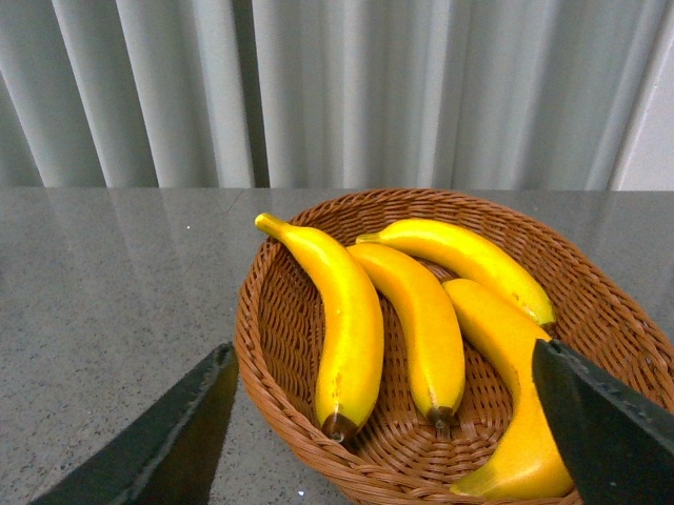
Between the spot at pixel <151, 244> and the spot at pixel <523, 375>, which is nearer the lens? the spot at pixel <523, 375>
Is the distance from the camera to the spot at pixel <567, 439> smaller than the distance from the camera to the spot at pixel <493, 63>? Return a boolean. true
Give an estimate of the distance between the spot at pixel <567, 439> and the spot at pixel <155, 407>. 3.3 inches
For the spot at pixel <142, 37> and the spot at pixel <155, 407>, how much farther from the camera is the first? 18.6 inches
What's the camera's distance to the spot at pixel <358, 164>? 24.7 inches
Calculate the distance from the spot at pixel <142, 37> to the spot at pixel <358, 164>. 13.2 inches
